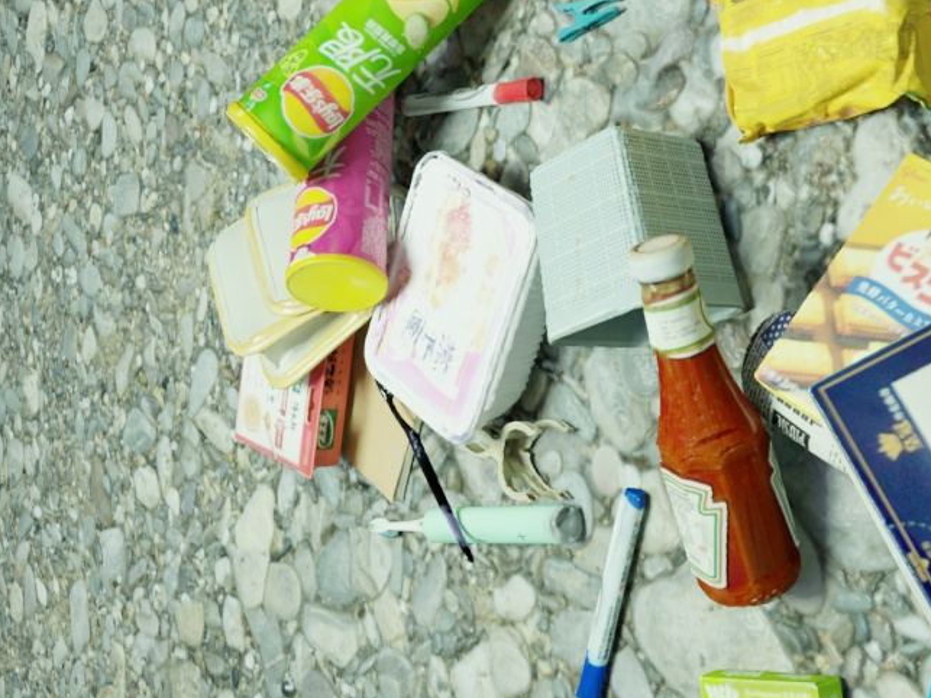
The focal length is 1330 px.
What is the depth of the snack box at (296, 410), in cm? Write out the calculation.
Edges: (236, 439), (355, 339)
Actual size across the view ≈ 12.6 cm
Size in pixels = √((355 - 236)² + (439 - 339)²) = 155 px
Distance = focal length · actual size / size in pixels = 1330 · 12.6 / 155 = 108.1 cm
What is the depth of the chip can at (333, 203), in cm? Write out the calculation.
Edges: (379, 104), (370, 309)
Actual size across the view ≈ 14.9 cm
Size in pixels = √((379 - 370)² + (309 - 104)²) = 205 px
Distance = focal length · actual size / size in pixels = 1330 · 14.9 / 205 = 96.7 cm
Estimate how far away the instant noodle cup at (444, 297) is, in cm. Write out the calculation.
Edges: (498, 183), (427, 425)
Actual size across the view ≈ 17.3 cm
Size in pixels = √((498 - 427)² + (425 - 183)²) = 252 px
Distance = focal length · actual size / size in pixels = 1330 · 17.3 / 252 = 91.3 cm
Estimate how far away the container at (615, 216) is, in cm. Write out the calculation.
Edges: (622, 125), (622, 347)
Actual size across the view ≈ 13.1 cm
Size in pixels = 347 - 125 = 222 px
Distance = focal length · actual size / size in pixels = 1330 · 13.1 / 222 = 78.5 cm
